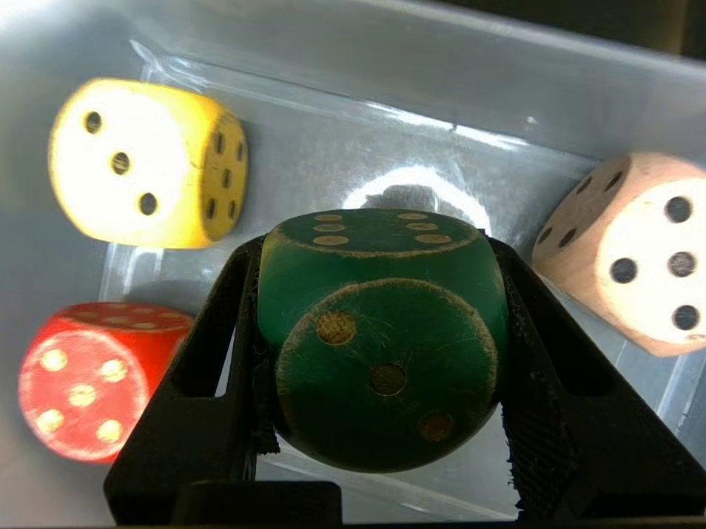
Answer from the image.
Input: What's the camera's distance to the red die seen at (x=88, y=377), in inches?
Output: 6
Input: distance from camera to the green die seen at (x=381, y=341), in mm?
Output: 76
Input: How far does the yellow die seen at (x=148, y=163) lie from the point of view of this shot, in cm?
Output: 15
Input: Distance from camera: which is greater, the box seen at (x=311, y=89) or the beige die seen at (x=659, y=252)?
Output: box
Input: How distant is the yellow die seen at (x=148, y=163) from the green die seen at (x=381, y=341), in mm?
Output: 103
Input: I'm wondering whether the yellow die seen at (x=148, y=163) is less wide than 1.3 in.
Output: No
